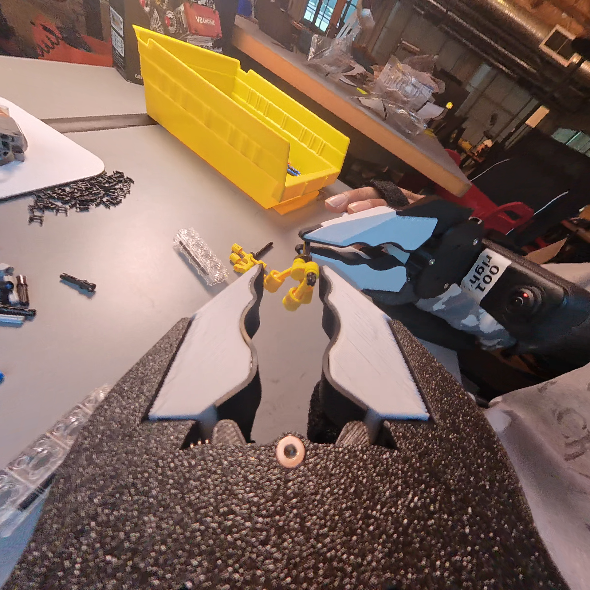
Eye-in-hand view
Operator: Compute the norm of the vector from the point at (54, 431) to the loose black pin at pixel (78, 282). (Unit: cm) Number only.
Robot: 11.1
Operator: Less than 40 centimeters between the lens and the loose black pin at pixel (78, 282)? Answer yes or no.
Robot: yes
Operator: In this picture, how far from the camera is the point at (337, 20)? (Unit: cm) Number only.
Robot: 350.7
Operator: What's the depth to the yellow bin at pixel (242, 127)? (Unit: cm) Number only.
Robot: 32.2
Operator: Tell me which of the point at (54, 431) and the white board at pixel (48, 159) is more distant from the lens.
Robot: white board at pixel (48, 159)
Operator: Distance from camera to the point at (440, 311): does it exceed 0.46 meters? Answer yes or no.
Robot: no
